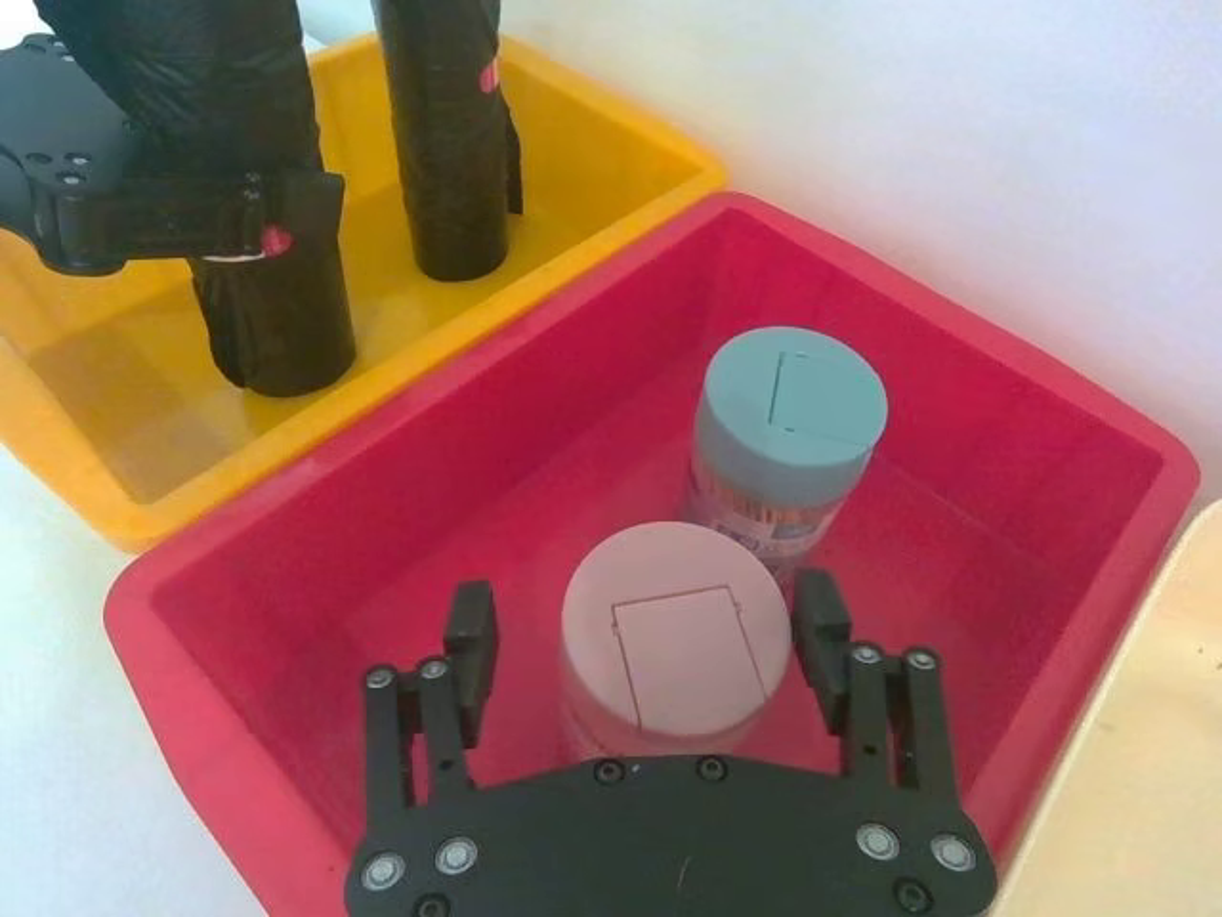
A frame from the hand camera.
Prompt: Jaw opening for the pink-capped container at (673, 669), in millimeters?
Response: approx. 48 millimeters

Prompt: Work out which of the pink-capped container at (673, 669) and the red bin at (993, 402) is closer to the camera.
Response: the pink-capped container

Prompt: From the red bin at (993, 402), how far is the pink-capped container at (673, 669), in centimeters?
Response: approx. 15.4 centimeters

